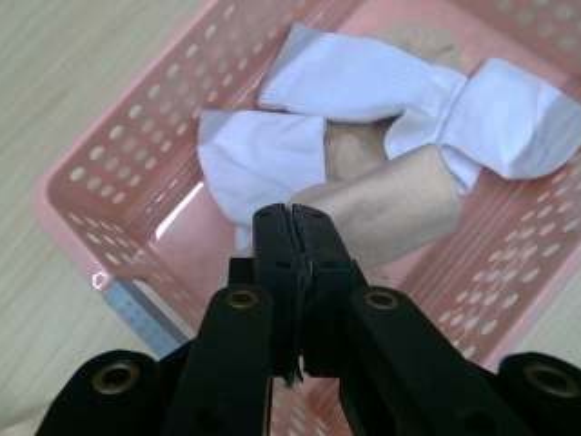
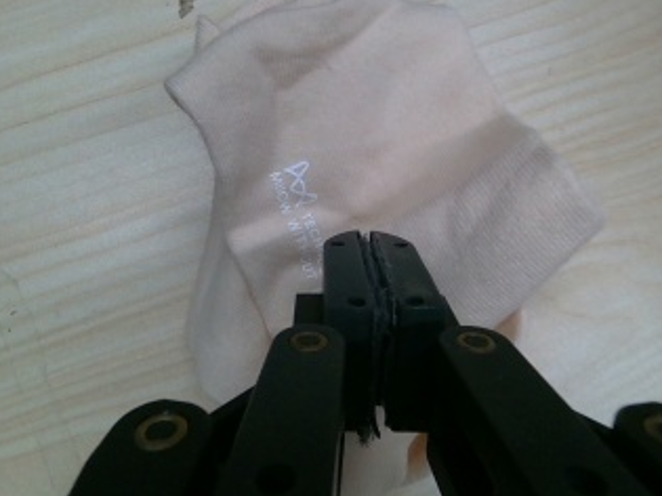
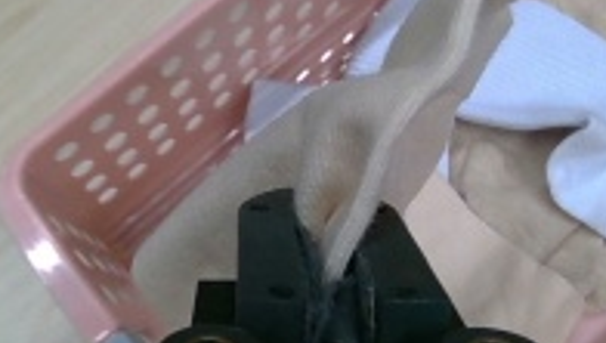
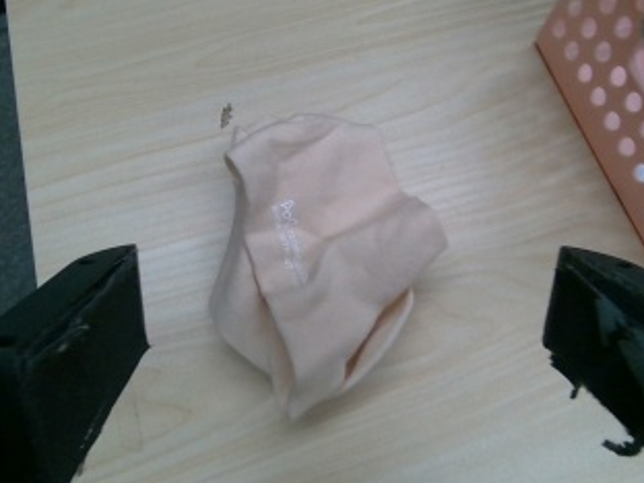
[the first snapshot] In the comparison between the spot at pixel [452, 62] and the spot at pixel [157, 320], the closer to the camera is the spot at pixel [157, 320].
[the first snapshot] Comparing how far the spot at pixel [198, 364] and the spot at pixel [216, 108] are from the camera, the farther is the spot at pixel [216, 108].
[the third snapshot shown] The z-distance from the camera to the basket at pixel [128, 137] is 23.9 cm.
